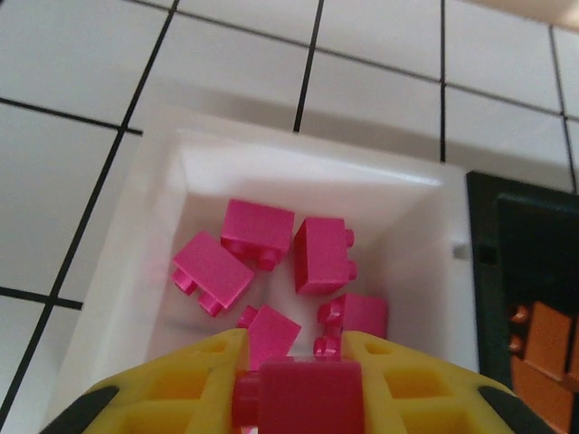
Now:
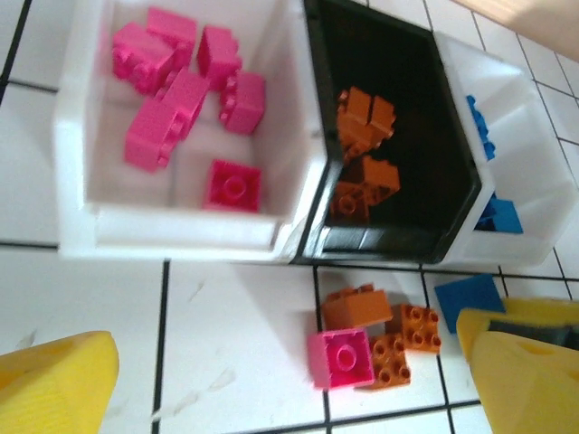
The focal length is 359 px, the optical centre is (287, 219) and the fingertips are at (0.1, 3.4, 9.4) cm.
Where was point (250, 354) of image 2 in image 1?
out of view
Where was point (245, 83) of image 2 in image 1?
[356, 316]
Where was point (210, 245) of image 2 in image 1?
out of view
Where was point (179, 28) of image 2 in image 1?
[266, 231]
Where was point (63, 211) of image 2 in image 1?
out of view
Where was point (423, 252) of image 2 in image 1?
out of view
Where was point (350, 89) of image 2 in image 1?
[533, 308]
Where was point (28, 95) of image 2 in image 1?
[71, 319]
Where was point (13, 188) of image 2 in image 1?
out of view
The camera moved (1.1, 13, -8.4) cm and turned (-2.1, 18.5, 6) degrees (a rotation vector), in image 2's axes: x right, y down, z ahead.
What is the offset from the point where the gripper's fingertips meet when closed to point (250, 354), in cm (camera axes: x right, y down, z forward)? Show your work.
Match in image 1: out of view, so can't triangulate
Depth by eye: about 21.2 cm
Right of the camera = (x - centre x) * depth / focal length = (250 - 287) * 21.2 / 359 = -2.2 cm
Down from the camera = (y - centre y) * depth / focal length = (354 - 219) * 21.2 / 359 = 8.0 cm
From the fingertips = (right, down, depth) - fingertips = (-2.2, 8.0, 21.2) - (0.1, 3.4, 9.4) = (-2.3, 4.6, 11.8) cm
Between the fingers? no
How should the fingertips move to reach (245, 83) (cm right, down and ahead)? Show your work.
Match in image 1: (356, 316)
Lens distortion: small
Corrected for the turn = (356, 316) rotated by (2.1, -18.5, -6) degrees = (248, 299)
Shift in y = 299 - 83 = 216 px
Pixels from centre = 299 - 219 = 80 px
Depth = (focal length * move down - pixels from centre * move ahead) / shift = (359 * 13 - 80 * (-8.4)) / 216 = (4667 - (-672)) / 216 = 5339 / 216 = 24.7 cm
Right of the camera = (x - centre x) * depth / focal length = (245 - 287) * 24.7 / 359 = -2.9 cm
Down from the camera = (y - centre y) * depth / focal length = (83 - 219) * 24.7 / 359 = -9.4 cm
From the fingertips = (right, down, depth) - fingertips = (-2.9, -9.4, 24.7) - (0.1, 3.4, 9.4) = (-3.0, -12.8, 15.3) cm
Between the fingers? no
